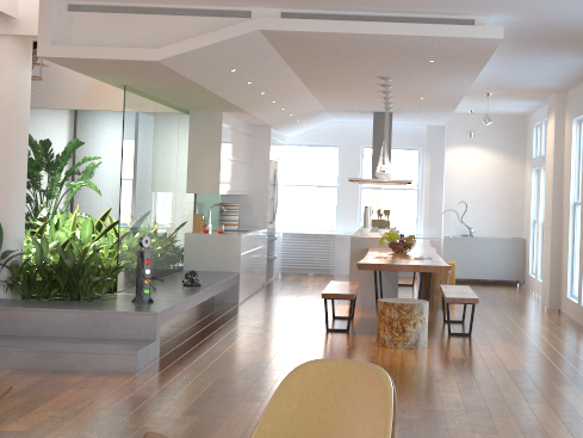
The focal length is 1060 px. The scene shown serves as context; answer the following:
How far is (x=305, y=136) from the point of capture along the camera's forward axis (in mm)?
17726

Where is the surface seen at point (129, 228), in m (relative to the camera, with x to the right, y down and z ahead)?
(-1.51, 0.08, 10.22)

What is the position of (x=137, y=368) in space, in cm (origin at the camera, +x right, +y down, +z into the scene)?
(-110, 107, 786)

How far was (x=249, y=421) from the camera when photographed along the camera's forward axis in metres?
6.27

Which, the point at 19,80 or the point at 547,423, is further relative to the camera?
the point at 19,80

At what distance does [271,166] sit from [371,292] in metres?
3.23

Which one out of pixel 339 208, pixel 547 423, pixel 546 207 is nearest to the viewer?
pixel 547 423

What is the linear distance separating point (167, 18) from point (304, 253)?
9.96m

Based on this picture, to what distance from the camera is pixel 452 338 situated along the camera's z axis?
10.1 m

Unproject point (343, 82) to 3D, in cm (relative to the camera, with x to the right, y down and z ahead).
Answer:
(56, -145, 1125)

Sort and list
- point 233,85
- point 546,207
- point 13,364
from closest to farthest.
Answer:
point 13,364 < point 233,85 < point 546,207

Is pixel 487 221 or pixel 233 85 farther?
pixel 487 221

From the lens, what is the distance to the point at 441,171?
17.4m

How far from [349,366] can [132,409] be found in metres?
2.99

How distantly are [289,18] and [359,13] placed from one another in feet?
1.75

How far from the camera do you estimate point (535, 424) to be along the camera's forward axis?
248 inches

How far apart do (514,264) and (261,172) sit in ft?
14.3

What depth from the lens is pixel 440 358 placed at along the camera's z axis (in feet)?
28.8

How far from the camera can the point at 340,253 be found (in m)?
17.7

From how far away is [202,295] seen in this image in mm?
10299

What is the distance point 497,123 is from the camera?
16870 millimetres

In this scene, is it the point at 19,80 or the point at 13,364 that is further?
the point at 19,80

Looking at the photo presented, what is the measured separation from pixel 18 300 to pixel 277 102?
445 cm
